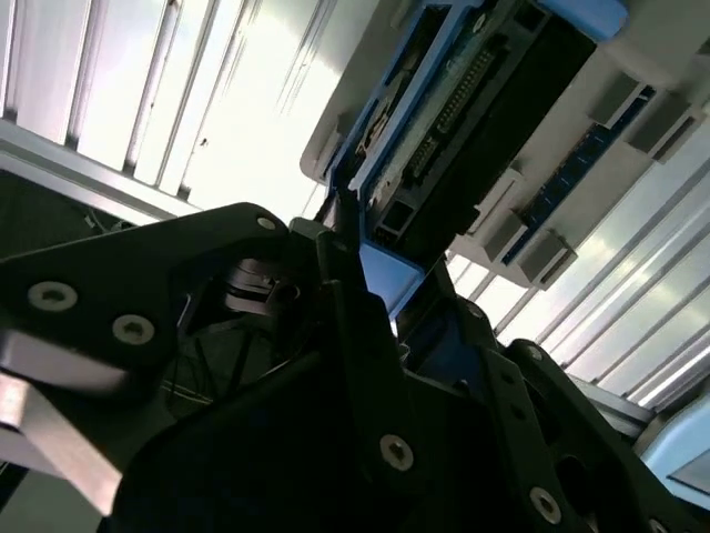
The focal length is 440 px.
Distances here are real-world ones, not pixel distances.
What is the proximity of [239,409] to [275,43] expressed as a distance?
253 mm

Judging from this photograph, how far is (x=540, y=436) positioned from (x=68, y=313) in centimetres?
8.2

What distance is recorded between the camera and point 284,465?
0.063 m

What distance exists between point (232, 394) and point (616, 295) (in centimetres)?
37.0

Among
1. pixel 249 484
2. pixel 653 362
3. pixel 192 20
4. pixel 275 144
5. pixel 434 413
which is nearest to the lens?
pixel 249 484

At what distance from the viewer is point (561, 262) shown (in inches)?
12.15

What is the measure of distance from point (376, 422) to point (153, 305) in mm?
40

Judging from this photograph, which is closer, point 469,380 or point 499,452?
point 499,452

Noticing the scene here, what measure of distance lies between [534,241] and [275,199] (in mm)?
191

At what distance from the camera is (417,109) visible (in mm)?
128

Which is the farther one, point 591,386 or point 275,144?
point 591,386

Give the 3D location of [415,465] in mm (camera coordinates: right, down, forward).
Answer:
(9, 29, 62)

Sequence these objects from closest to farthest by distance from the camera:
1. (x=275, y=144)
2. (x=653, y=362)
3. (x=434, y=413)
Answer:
(x=434, y=413)
(x=275, y=144)
(x=653, y=362)

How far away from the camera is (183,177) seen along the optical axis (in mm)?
311

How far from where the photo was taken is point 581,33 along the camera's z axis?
94 mm

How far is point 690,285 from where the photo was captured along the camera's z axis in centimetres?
35.1

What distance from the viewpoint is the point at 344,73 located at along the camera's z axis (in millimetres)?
269

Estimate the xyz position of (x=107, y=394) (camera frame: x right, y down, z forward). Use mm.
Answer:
(-35, 18, 61)

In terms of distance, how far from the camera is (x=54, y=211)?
1194 millimetres

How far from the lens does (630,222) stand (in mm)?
324

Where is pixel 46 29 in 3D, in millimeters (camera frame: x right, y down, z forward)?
(-184, -141, 261)

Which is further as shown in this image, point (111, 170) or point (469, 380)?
point (111, 170)
